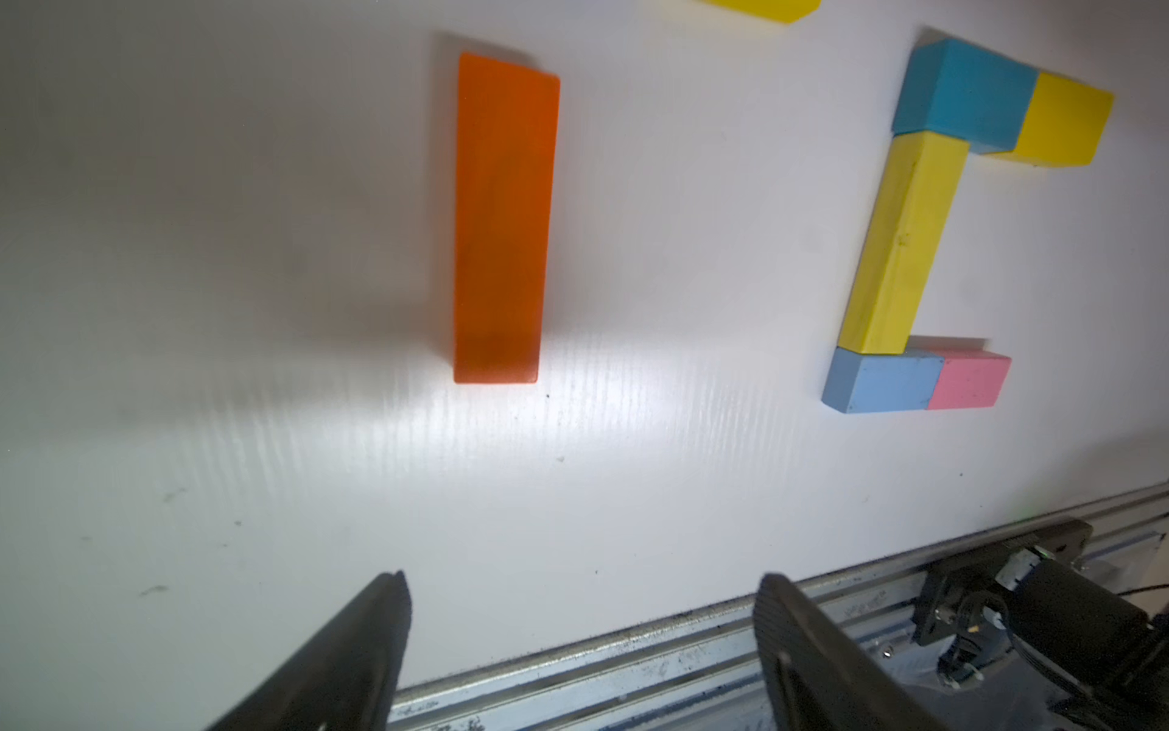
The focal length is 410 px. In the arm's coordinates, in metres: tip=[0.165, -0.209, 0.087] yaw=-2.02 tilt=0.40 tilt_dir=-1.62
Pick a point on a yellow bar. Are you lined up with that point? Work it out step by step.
Yellow bar: at (902, 247)
Going straight down, the gripper lands at: (514, 441)
Error right in the image ~ 0.170 m
Error up in the image ~ 0.067 m
Image right, in the arm's axes = (cos(yaw), sin(yaw)) = (cos(-2.02), sin(-2.02)) = (-0.434, -0.901)
Image up, in the arm's axes = (-sin(yaw), cos(yaw)) = (0.901, -0.434)
Move = error right * image right + error up * image up = 0.170 * (-0.434, -0.901) + 0.067 * (0.901, -0.434) = (-0.013, -0.182) m
Target = tip + move = (0.165, -0.209) + (-0.013, -0.182) = (0.152, -0.391) m
Length of the move = sqrt((-0.013)**2 + (-0.182)**2) = 0.182 m
Lined up (within 0.02 m)? 0.182 >= 0.02, so no
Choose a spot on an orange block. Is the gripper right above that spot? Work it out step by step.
Orange block: at (500, 221)
Going straight down, the gripper lands at: (514, 441)
Error right in the image ~ -0.003 m
Error up in the image ~ 0.078 m
Image right, in the arm's axes = (cos(yaw), sin(yaw)) = (cos(-2.02), sin(-2.02)) = (-0.434, -0.901)
Image up, in the arm's axes = (-sin(yaw), cos(yaw)) = (0.901, -0.434)
Move = error right * image right + error up * image up = -0.003 * (-0.434, -0.901) + 0.078 * (0.901, -0.434) = (0.072, -0.031) m
Target = tip + move = (0.165, -0.209) + (0.072, -0.031) = (0.237, -0.240) m
Length of the move = sqrt(0.072**2 + (-0.031)**2) = 0.078 m
Lined up (within 0.02 m)? 0.078 >= 0.02, so no
